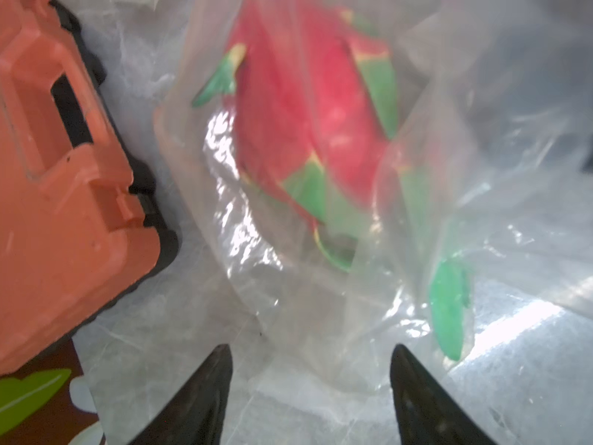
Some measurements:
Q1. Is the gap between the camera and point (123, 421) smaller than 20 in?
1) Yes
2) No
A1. 1) Yes

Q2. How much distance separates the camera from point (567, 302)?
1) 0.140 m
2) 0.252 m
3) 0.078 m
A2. 1) 0.140 m

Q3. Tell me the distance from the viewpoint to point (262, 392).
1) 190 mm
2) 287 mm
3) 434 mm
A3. 1) 190 mm

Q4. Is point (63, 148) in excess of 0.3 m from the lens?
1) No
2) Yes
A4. 1) No

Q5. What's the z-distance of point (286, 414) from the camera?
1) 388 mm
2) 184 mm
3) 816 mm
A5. 2) 184 mm

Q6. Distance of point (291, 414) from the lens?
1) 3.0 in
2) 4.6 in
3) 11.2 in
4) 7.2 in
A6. 4) 7.2 in

